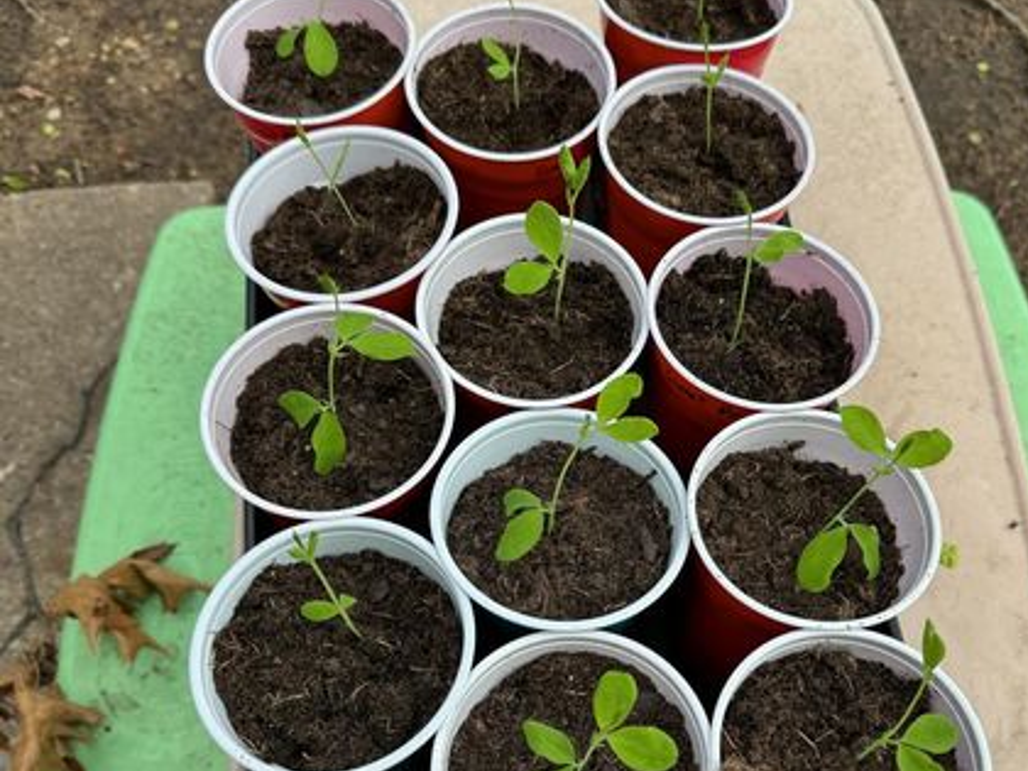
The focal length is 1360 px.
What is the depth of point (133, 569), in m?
0.520
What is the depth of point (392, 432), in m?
0.473
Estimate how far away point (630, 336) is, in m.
0.495
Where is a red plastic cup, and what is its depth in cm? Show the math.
Position in the image: (759, 622)
Endpoints: (684, 642), (909, 468)
Size in the image = sqrt((909 - 684)^2 + (642 - 468)^2) = 284 px
True size ≈ 9.4 cm
Depth = focal length * true size / size in the image = 1360 * 9.4 / 284 = 45.0 cm
